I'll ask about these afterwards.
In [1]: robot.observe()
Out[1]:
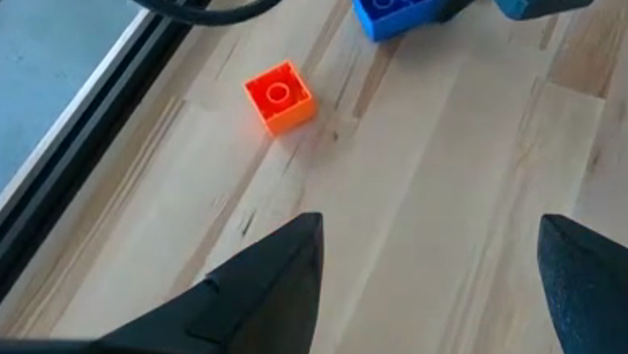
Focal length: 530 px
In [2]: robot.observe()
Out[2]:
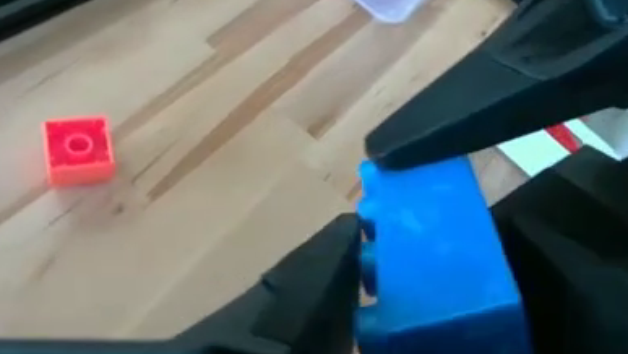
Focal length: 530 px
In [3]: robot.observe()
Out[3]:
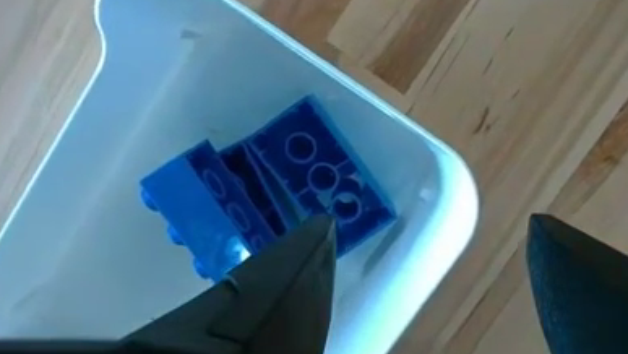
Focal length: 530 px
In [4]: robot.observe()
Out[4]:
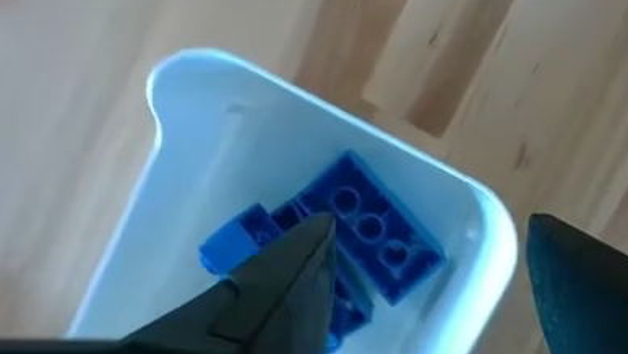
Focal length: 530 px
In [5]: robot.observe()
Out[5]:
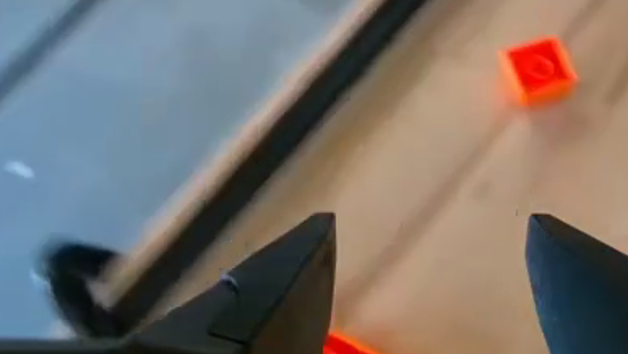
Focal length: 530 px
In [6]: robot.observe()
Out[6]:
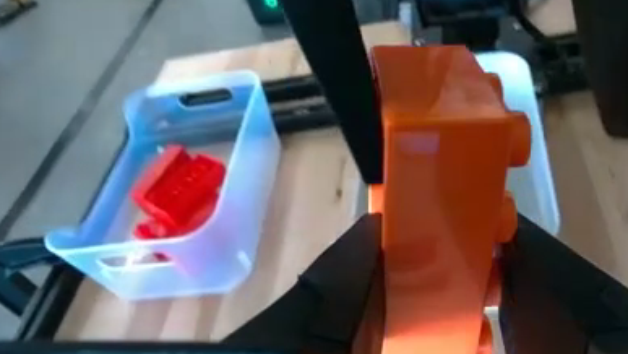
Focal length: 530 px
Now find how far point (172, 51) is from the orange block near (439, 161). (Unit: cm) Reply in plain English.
About 272.9 centimetres.
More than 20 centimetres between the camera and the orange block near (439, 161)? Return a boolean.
false
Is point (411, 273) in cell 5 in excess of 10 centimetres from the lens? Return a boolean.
true
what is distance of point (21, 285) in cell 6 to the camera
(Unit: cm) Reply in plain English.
50.9 centimetres.
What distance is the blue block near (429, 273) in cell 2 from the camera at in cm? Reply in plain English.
Its depth is about 8.8 centimetres.
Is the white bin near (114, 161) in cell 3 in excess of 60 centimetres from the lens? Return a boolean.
false
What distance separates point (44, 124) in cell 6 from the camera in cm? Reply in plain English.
251.2 centimetres, roughly.
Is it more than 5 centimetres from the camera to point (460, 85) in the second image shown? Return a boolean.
true
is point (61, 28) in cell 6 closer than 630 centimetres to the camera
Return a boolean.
true
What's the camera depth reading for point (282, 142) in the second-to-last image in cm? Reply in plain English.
Roughly 33.7 centimetres.
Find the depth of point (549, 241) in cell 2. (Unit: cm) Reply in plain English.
8.6 centimetres.
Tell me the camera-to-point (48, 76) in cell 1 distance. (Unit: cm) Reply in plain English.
Looks like 150.4 centimetres.
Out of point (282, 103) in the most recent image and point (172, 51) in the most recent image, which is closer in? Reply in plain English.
Going with point (282, 103) in the most recent image.
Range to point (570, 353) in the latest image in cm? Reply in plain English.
Somewhere near 6.1 centimetres.
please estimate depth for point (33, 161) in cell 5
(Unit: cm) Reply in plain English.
Its depth is about 157.8 centimetres.
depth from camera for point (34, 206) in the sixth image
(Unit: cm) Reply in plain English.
It's 210.5 centimetres away.
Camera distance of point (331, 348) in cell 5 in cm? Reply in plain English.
Depth: 28.2 centimetres.
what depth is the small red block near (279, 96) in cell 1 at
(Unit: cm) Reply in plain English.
Roughly 32.2 centimetres from the viewpoint.
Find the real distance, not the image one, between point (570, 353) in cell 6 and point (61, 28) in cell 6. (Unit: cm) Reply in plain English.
My estimate is 359.8 centimetres.
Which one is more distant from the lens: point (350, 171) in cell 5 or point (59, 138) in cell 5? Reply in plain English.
point (59, 138) in cell 5
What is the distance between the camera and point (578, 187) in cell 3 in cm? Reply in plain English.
It's about 23.4 centimetres away.
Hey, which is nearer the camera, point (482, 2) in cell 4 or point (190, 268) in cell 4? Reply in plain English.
Point (482, 2) in cell 4 sits closer.
